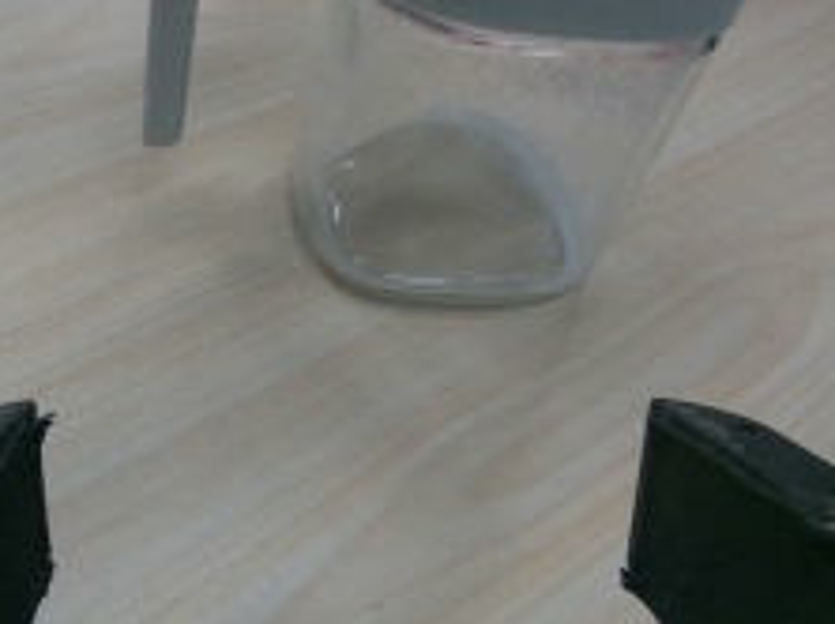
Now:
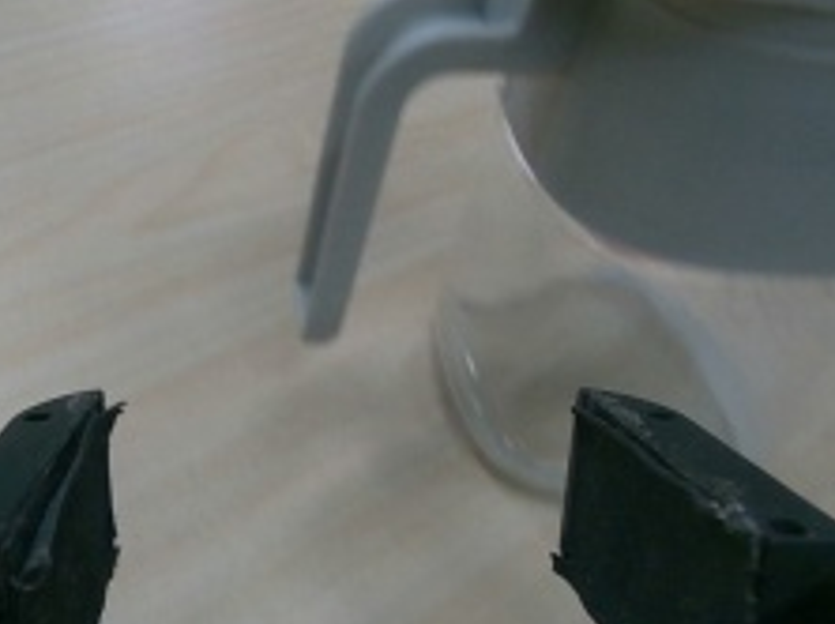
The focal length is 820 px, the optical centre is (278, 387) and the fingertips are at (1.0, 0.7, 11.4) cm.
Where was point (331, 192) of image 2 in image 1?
[167, 14]
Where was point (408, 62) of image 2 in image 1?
out of view
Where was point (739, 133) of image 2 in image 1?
out of view
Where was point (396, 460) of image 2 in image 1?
[243, 269]
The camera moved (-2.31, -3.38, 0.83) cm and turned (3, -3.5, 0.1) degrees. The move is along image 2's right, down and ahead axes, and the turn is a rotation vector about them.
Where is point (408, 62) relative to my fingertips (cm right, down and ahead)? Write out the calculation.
Match in image 1: out of view, so can't triangulate
Depth ≈ 13.0 cm
Right of the camera = (x - centre x) × depth / focal length = (408 - 278) × 13.0 / 820 = 2.1 cm
Down from the camera = (y - centre y) × depth / focal length = (62 - 387) × 13.0 / 820 = -5.2 cm
Offset = (right, down, depth) - fingertips = (2.1, -5.2, 13.0) - (1.0, 0.7, 11.4) = (1.1, -5.9, 1.6) cm
Is that point where the fingertips would close? no
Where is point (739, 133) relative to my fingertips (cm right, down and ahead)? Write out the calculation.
Match in image 1: out of view, so can't triangulate
Depth ≈ 12.3 cm
Right of the camera = (x - centre x) × depth / focal length = (739 - 278) × 12.3 / 820 = 6.9 cm
Down from the camera = (y - centre y) × depth / focal length = (133 - 387) × 12.3 / 820 = -3.8 cm
Offset = (right, down, depth) - fingertips = (6.9, -3.8, 12.3) - (1.0, 0.7, 11.4) = (5.9, -4.5, 0.9) cm
Is that point where the fingertips would close? no
